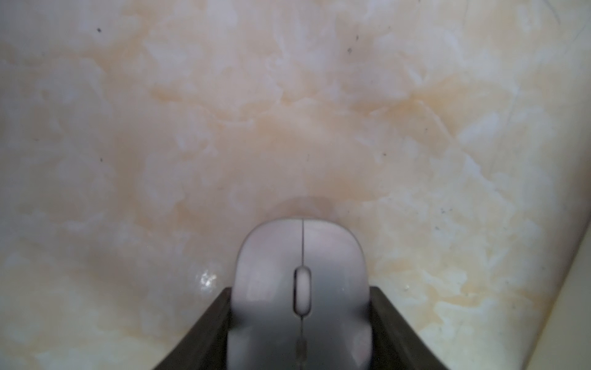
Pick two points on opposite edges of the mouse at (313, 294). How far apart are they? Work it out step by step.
Real span: about 5.4 cm
Opposite edges: (231, 294), (369, 294)
Span in pixels = 369 - 231 = 138 px
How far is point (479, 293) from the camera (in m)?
0.106
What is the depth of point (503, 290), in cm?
10.6
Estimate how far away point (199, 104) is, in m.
0.104
